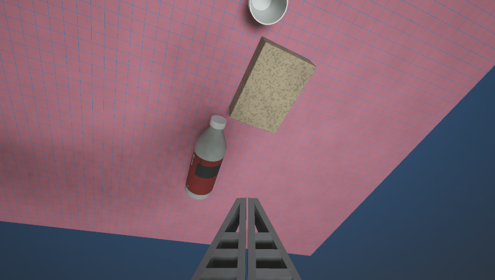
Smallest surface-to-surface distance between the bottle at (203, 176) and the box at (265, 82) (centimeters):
1.5 centimetres
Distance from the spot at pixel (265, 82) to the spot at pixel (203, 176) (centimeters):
22.9 centimetres
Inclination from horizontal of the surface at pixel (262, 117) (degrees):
0 degrees
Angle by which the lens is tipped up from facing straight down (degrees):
36 degrees
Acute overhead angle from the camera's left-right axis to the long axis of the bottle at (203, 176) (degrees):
72 degrees
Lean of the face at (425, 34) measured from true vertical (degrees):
90 degrees
